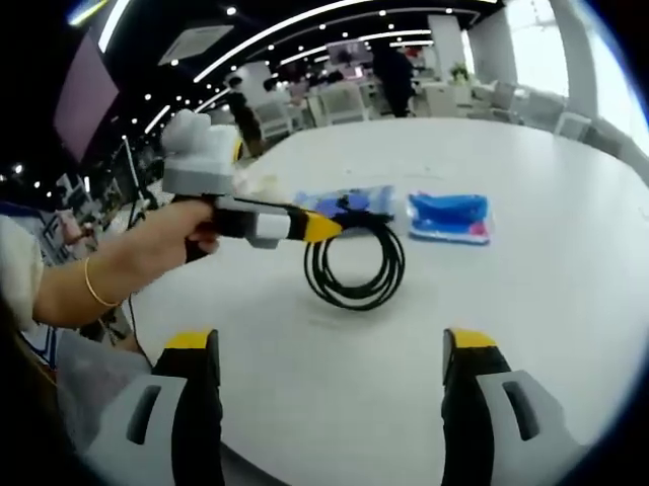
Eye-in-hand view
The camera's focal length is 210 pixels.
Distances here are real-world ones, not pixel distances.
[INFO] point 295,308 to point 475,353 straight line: 23.4 centimeters
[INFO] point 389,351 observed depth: 19.7 centimeters
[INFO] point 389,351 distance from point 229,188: 22.2 centimeters
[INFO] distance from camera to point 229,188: 16.9 centimeters
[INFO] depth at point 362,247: 32.1 centimeters
